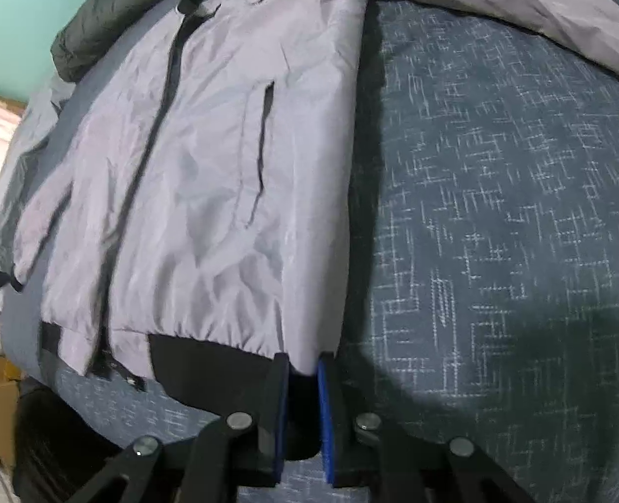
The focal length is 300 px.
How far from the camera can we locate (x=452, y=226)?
0.438 feet

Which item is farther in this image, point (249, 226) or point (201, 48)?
point (201, 48)

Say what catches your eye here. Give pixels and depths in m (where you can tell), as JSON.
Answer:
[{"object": "hem band", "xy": [214, 367]}, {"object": "jacket", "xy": [203, 169], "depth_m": 0.208}]

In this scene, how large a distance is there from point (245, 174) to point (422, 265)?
119 millimetres

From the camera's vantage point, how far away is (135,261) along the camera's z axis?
0.214m

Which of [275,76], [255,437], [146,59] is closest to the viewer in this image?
[255,437]

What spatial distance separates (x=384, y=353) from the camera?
13.0 centimetres

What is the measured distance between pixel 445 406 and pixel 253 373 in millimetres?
94

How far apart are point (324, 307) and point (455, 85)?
161 mm

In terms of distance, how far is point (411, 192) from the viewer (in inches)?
5.85

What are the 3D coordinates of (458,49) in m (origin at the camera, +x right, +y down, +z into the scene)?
(0.107, -0.149, 0.163)

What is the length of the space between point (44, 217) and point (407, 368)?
0.665m

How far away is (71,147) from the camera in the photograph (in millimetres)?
462

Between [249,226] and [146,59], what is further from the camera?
[146,59]

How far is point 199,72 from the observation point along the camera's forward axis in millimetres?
287

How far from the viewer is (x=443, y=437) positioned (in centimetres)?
10.5

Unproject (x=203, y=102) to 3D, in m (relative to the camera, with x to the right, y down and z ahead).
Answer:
(-0.099, -0.146, 0.254)

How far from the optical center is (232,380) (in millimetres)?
146
